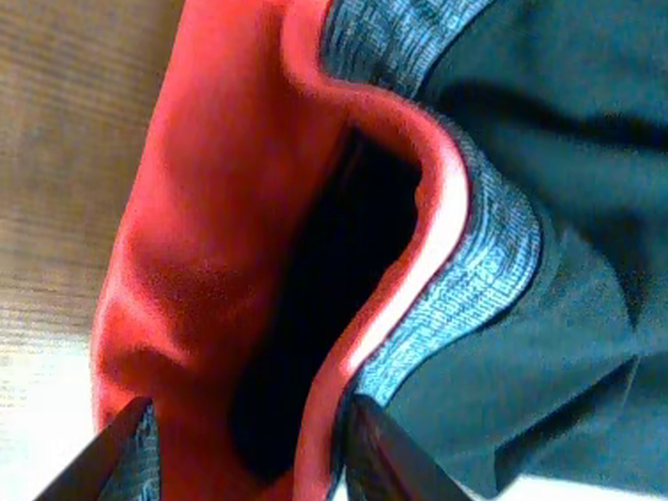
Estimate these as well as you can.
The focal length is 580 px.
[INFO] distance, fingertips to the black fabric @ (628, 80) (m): 0.153
